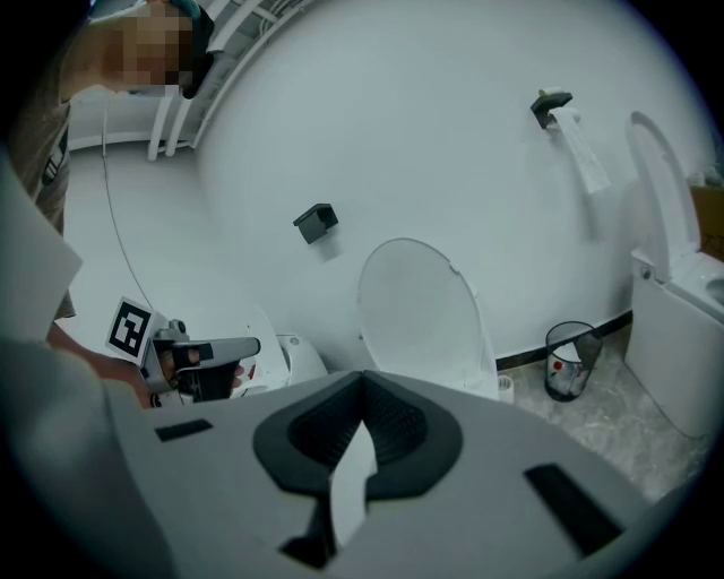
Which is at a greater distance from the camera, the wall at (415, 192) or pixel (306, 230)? Pixel (306, 230)
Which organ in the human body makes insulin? The pancreas
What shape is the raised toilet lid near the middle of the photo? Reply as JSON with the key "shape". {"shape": "oval"}
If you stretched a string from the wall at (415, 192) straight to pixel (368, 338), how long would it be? 0.57m
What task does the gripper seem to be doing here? Handling a piece of white paper
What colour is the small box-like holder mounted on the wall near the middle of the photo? Dark grey or black
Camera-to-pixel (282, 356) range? 0.72m
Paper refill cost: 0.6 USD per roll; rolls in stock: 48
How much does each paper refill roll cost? Each paper refill roll costs 0.6 USD.
